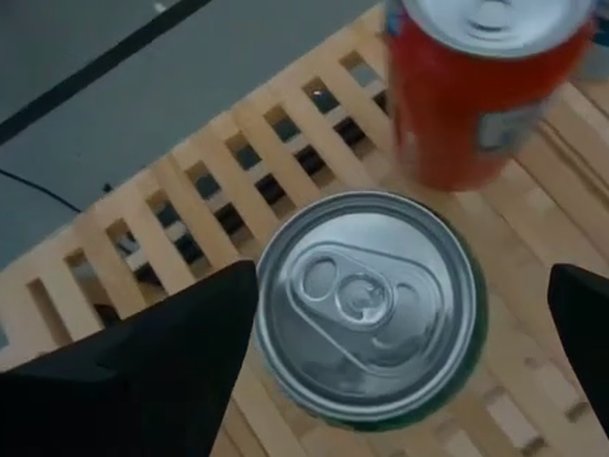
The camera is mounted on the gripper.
After swapping the positions of the silver can at pixel (373, 315) and the red can at pixel (488, 30) in an editor, which side of the silver can at pixel (373, 315) is the red can at pixel (488, 30) on, left or right?
left
If the wrist camera were rolled a half turn about its viewing axis before the shot, which side of the silver can at pixel (373, 315) would the red can at pixel (488, 30) appear on, right or left?
left
